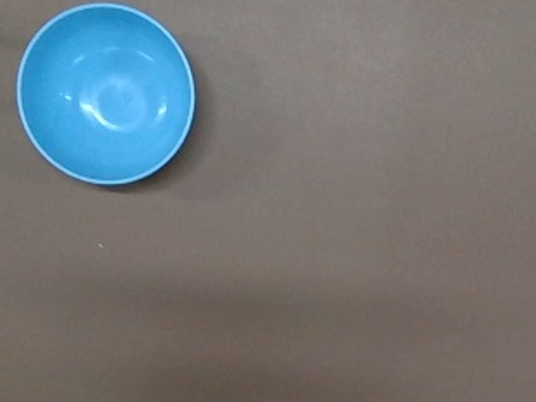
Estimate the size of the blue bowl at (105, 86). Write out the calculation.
Actual size ≈ 13.6 cm
Opposite edges: (105, 4), (105, 184)
Size in pixels = 184 − 4 = 180 px
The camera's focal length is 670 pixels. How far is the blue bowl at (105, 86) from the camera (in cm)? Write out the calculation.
Distance = focal length × actual size ÷ size in pixels = 670 × 13.6 ÷ 180 = 50.6 cm
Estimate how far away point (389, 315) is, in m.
0.58
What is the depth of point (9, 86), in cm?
54.8
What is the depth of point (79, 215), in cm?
56.5
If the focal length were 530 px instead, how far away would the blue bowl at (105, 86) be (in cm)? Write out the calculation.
Distance = focal length × actual size ÷ size in pixels = 530 × 13.6 ÷ 180 = 40.0 cm
